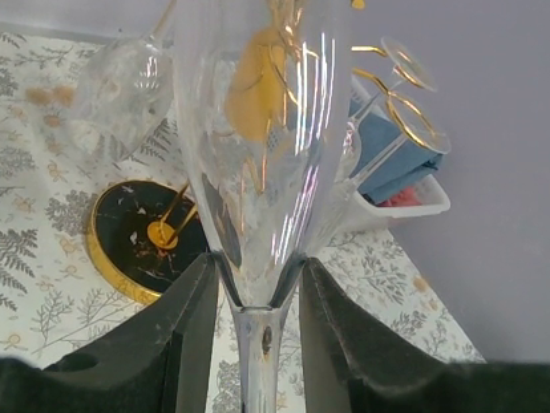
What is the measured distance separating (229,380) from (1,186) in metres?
0.29

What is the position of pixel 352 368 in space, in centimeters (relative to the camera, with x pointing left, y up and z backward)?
(-1.1, -2.2, -7.1)

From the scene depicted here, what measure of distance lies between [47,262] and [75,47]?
36.1 centimetres

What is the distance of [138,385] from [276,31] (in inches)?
4.59

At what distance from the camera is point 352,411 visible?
54mm

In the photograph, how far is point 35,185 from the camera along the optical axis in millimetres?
523

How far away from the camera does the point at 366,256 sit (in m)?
0.80

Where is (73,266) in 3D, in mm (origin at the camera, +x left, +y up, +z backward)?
(193, -57, -490)

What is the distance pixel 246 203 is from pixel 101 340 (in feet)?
0.21

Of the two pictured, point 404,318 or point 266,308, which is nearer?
point 266,308

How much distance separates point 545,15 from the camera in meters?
0.76

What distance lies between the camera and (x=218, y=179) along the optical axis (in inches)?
5.61

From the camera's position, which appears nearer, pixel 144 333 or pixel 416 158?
pixel 144 333

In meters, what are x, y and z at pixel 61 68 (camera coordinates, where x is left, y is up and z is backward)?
(0.276, 0.179, -0.659)

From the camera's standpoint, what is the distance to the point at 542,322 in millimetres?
824

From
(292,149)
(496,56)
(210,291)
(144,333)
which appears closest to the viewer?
(144,333)

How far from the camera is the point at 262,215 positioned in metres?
0.14

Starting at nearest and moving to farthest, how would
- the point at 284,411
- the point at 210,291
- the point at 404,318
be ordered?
the point at 210,291 → the point at 284,411 → the point at 404,318

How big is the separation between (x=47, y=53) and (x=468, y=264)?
0.73 metres

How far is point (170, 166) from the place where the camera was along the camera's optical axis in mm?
665

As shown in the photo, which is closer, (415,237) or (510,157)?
(510,157)

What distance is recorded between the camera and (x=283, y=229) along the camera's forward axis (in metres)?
0.14
